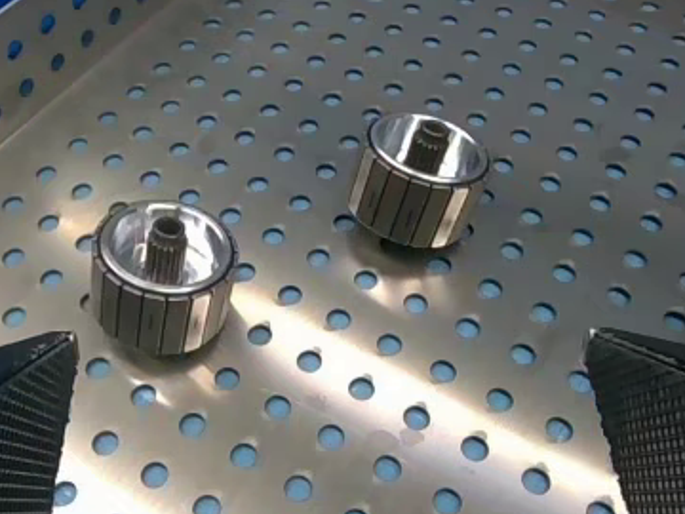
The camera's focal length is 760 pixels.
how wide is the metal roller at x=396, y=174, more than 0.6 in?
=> Yes
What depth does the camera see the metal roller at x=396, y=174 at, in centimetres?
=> 20.9 cm
